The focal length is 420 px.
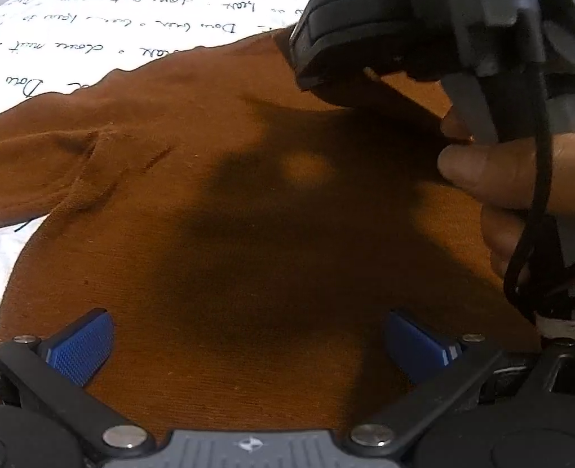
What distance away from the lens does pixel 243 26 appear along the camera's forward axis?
1.160 ft

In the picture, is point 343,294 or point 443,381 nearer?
point 443,381

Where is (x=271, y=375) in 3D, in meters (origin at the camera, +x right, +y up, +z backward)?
(-0.005, -0.046, -0.132)

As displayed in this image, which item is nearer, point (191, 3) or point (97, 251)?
point (97, 251)

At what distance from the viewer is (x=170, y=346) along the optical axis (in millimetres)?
134

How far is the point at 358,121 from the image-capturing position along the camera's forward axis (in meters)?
0.236

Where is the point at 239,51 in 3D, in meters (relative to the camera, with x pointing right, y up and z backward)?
(-0.035, 0.138, -0.297)

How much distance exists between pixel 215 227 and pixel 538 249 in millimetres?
123

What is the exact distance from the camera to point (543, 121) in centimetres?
8.7

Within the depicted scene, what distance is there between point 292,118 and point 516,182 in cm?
14.9

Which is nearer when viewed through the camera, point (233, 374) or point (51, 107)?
point (233, 374)

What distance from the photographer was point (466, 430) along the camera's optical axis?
6.1 centimetres

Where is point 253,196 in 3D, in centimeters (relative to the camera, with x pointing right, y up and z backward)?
(-1.5, 1.6, -18.6)

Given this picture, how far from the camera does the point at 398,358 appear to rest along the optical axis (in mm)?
125

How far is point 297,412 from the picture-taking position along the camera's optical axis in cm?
12.5

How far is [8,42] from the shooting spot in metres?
0.290

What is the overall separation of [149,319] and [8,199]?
10.0 centimetres

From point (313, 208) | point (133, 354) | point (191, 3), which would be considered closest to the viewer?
point (133, 354)

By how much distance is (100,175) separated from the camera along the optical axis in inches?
6.89

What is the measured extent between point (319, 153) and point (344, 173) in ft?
0.060

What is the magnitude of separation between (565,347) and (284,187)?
13.7 centimetres

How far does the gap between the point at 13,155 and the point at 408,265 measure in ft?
0.664

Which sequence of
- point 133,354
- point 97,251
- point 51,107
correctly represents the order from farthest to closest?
point 51,107 > point 97,251 > point 133,354
